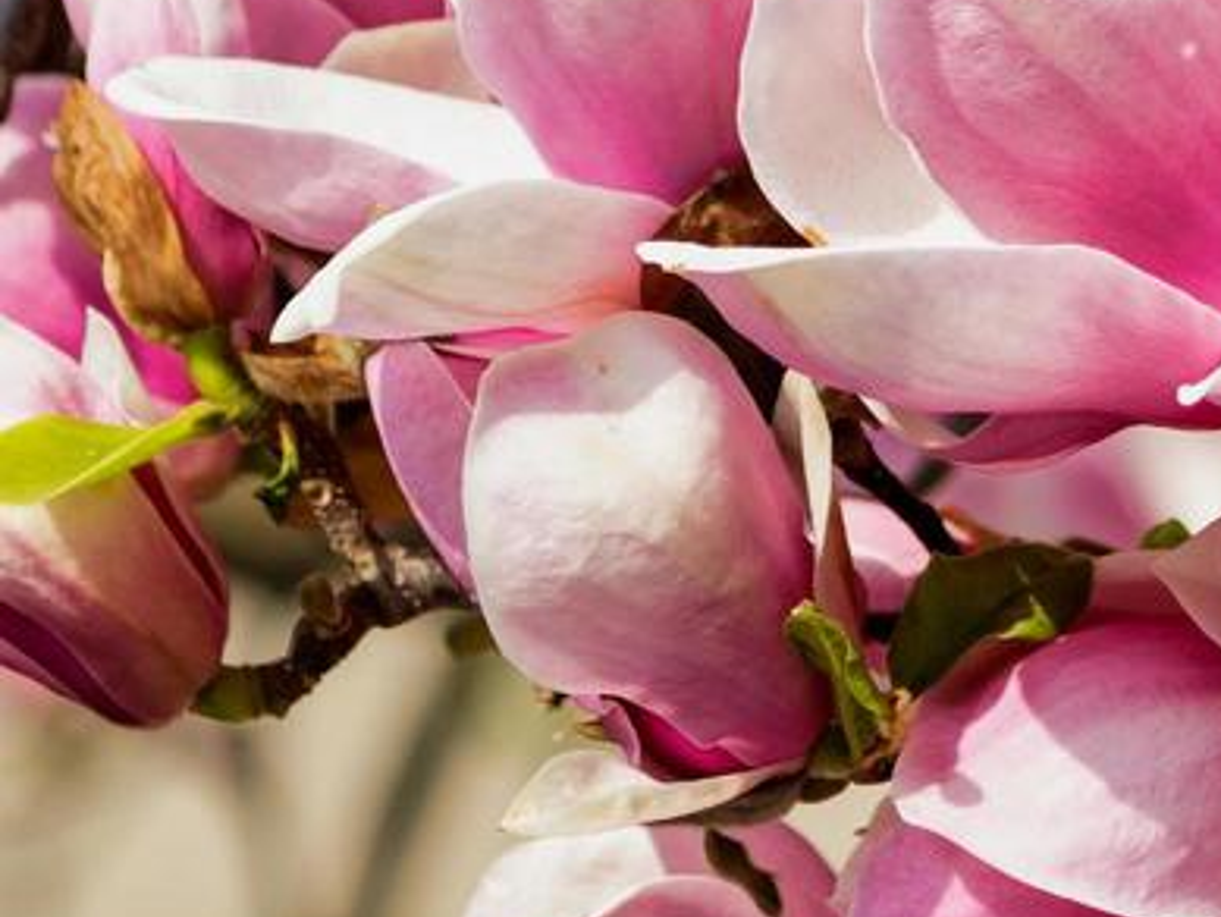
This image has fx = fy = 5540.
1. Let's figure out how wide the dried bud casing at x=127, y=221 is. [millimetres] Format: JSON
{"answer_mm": 11}
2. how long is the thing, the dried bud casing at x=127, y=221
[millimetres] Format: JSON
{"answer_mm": 34}
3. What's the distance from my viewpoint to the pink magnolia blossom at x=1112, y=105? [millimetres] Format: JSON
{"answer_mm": 598}
